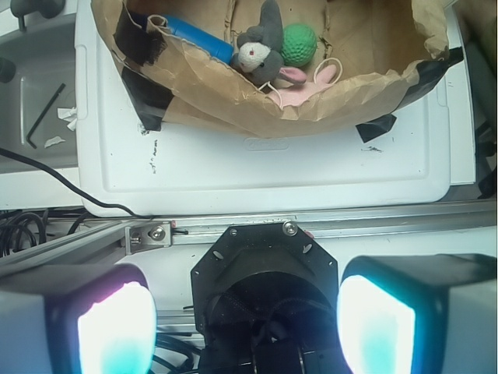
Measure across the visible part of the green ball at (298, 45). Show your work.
Real size ≈ 3.6 cm
Opposite edges: (282, 44), (317, 47)
Apparent size = sqrt((317 - 282)^2 + (47 - 44)^2) = 35 px
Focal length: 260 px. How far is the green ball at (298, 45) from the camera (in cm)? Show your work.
Distance from the camera = focal length * real size / apparent size = 260 * 3.6 / 35 = 26.7 cm
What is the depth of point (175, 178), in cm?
29.9
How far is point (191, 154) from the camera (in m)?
0.297
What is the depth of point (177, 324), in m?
0.299
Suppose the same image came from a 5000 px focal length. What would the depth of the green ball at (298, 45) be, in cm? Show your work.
Distance from the camera = focal length * real size / apparent size = 5000 * 3.6 / 35 = 514.3 cm
